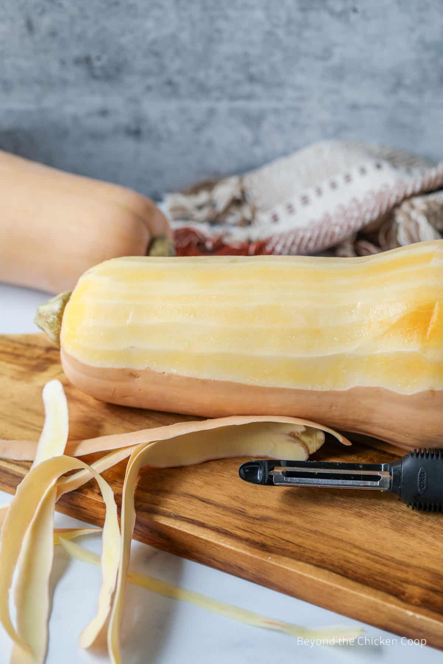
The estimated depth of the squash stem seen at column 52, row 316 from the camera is 46cm.
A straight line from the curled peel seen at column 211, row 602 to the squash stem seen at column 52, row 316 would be 16cm long.
